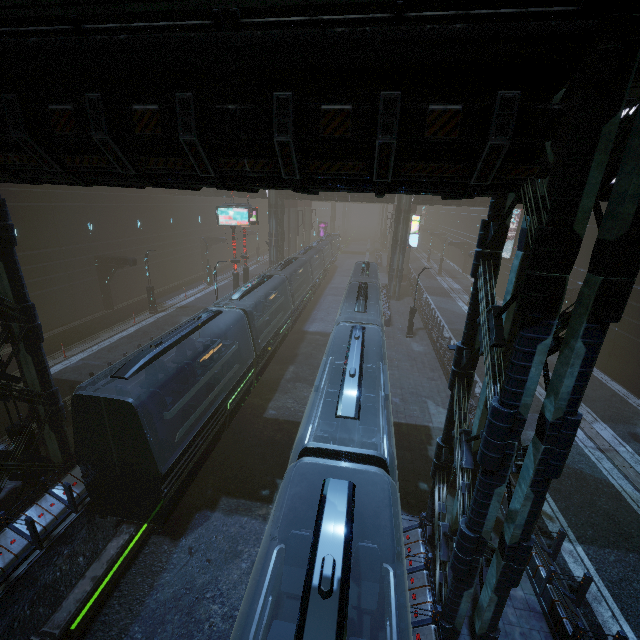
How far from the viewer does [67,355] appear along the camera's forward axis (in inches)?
816

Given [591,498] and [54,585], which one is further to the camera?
[591,498]

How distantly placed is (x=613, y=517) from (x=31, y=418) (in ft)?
66.8

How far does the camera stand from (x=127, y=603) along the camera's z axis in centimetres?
919

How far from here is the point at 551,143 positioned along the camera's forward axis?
6.26 m

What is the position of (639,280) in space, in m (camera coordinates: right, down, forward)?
(19.24, -2.38, 19.27)

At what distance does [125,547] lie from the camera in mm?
9961

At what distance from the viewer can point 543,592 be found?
851 centimetres

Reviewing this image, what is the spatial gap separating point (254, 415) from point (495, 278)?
14.1 metres

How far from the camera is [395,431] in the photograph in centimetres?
1498

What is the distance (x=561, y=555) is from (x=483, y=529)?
6164mm

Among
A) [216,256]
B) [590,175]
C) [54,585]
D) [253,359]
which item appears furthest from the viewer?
[216,256]

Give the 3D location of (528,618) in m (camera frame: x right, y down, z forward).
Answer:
(5.41, 7.74, 8.30)

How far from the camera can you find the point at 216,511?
39.3 feet

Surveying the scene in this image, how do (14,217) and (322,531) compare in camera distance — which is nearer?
(322,531)

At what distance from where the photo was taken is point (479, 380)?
19734mm

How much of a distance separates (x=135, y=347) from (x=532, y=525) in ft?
76.7

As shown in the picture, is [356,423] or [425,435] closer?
[356,423]

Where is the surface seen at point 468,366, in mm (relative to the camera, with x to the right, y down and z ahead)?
(3653, 1144, 7871)

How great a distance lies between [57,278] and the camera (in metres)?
24.4

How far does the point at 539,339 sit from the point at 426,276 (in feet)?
151

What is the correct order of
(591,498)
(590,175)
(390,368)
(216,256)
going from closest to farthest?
(590,175) → (591,498) → (390,368) → (216,256)

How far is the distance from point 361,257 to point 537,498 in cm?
6717
